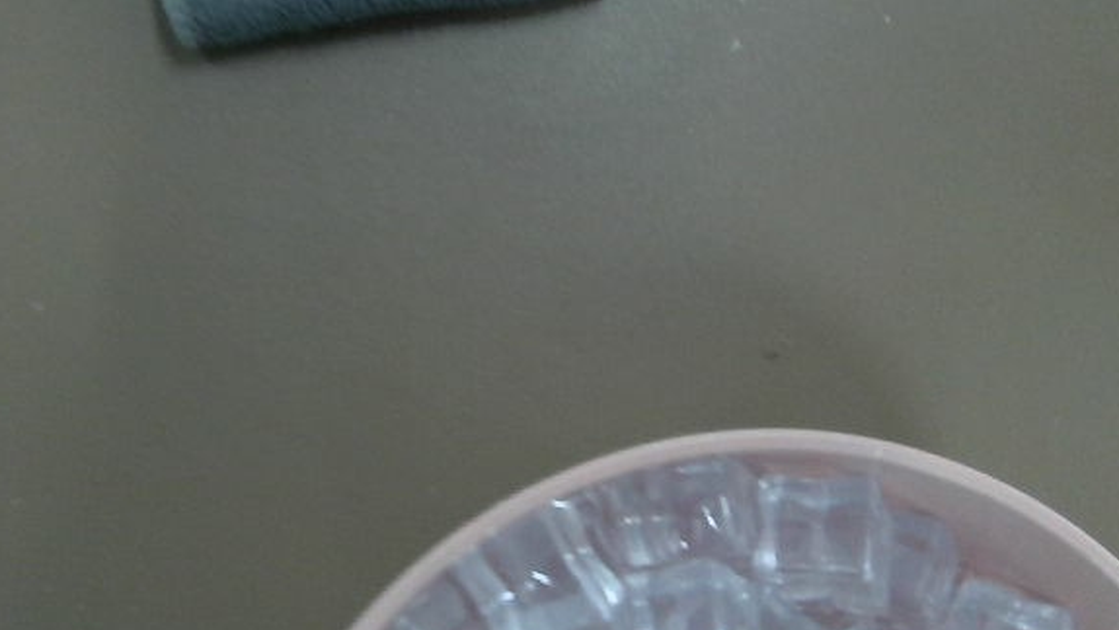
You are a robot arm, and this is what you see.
For someone standing in front of the camera and facing it, is the ice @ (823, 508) to their right or left?
left

Which way does the ice travel if it's shoved inward, toward the photo's middle, right or left?
left

